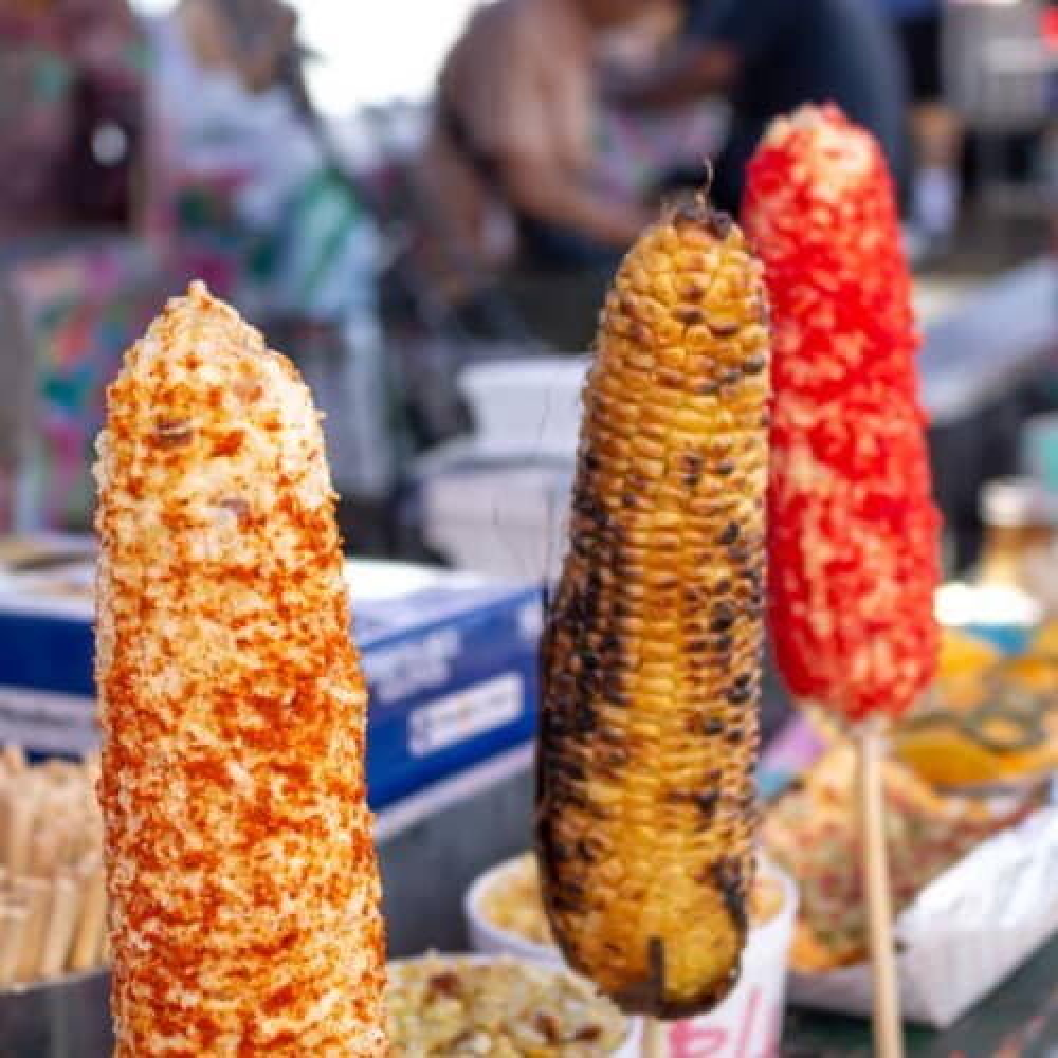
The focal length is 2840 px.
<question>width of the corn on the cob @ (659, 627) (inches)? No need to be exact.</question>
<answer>2 inches</answer>
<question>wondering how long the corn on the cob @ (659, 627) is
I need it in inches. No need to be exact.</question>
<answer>8 inches</answer>
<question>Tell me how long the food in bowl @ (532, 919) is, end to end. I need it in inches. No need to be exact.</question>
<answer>4 inches</answer>
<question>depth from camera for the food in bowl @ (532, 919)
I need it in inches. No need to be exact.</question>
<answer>35 inches</answer>
